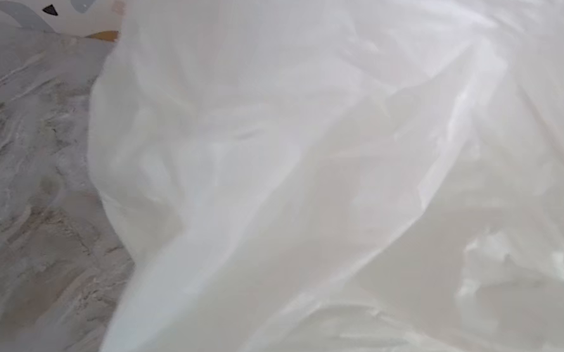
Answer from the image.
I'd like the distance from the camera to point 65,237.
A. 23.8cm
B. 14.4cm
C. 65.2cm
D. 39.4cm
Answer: D. 39.4cm
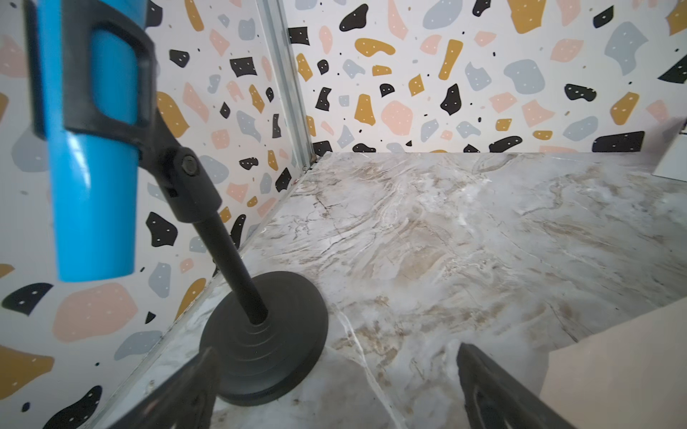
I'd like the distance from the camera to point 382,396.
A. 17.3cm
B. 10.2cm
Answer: A. 17.3cm
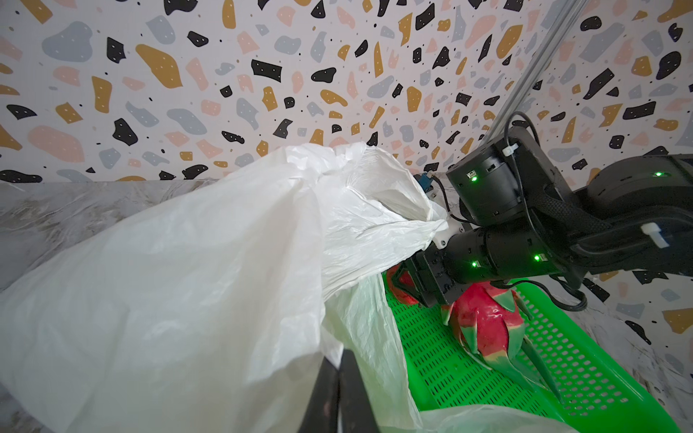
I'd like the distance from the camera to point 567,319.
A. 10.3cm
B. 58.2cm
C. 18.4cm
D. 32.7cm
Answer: D. 32.7cm
